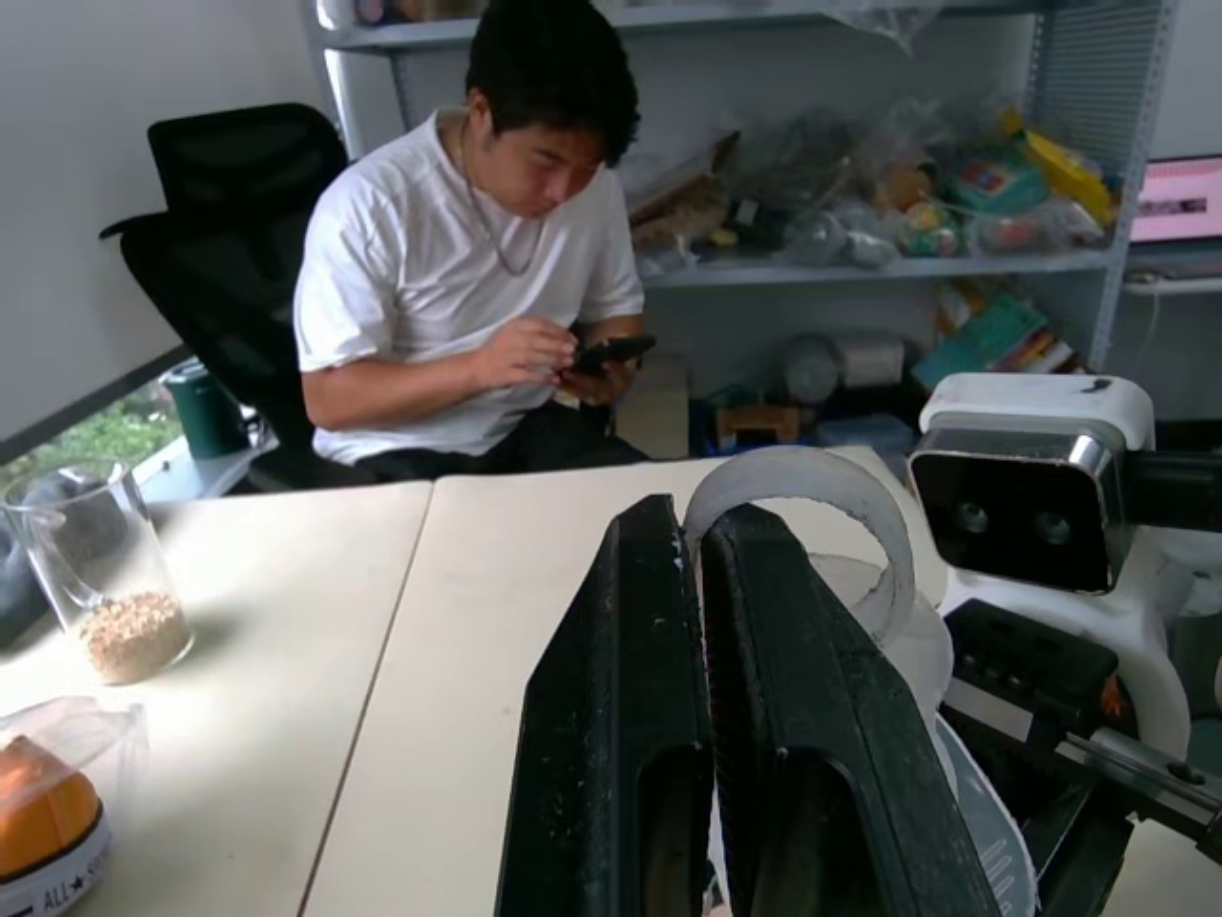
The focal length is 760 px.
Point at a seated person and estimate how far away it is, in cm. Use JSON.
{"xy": [482, 268], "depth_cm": 100.0}
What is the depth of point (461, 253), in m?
0.979
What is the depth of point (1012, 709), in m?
0.167
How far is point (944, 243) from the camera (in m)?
1.458
